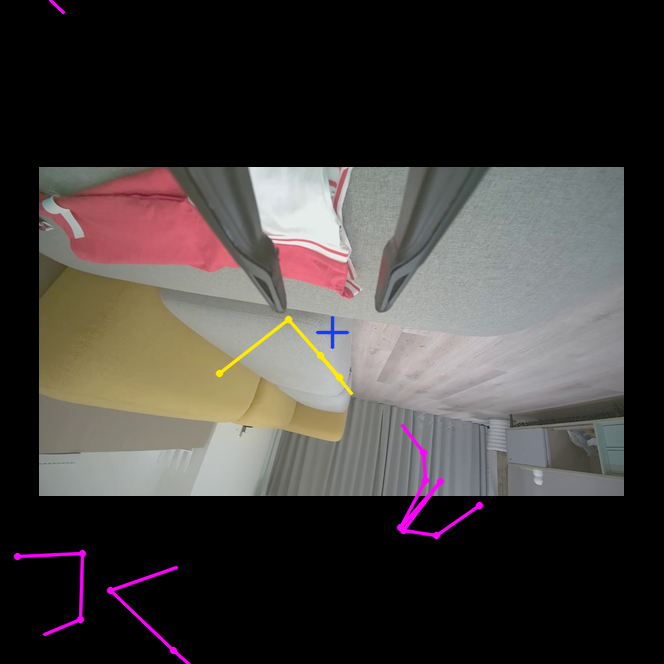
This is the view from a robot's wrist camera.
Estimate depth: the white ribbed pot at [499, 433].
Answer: about 247.2 cm
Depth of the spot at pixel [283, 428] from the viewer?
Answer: about 251.0 cm
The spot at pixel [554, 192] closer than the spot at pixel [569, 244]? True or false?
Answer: true
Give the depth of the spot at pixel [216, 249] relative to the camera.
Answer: about 26.1 cm
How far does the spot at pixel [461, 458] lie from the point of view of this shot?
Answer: about 303.4 cm
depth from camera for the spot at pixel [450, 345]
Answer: about 122.7 cm
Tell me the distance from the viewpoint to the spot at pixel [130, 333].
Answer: about 64.2 cm
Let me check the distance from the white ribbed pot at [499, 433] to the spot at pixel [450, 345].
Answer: about 211.1 cm
